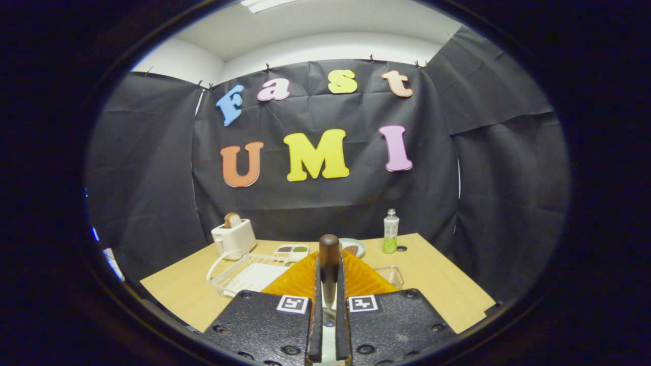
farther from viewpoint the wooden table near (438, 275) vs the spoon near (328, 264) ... The wooden table.
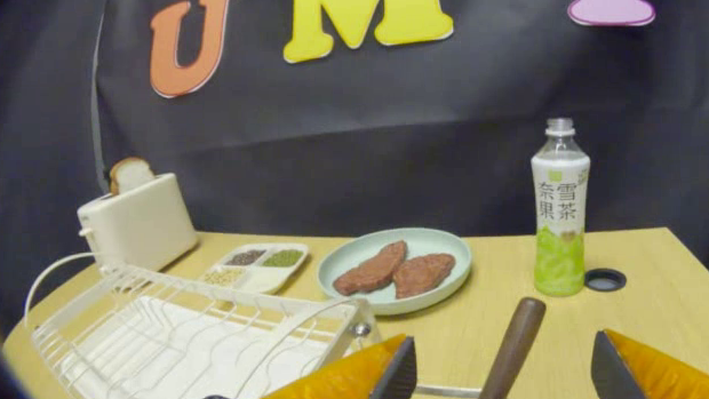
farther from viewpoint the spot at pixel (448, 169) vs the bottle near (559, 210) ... The spot at pixel (448, 169).
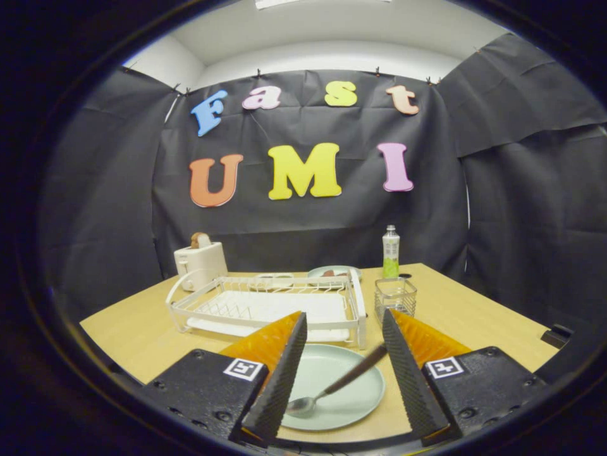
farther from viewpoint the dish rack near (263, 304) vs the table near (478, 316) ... The dish rack.
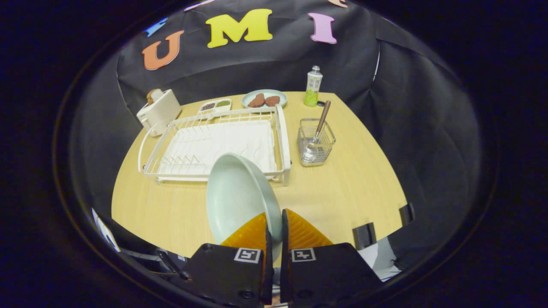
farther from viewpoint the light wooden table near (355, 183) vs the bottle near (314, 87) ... The bottle.
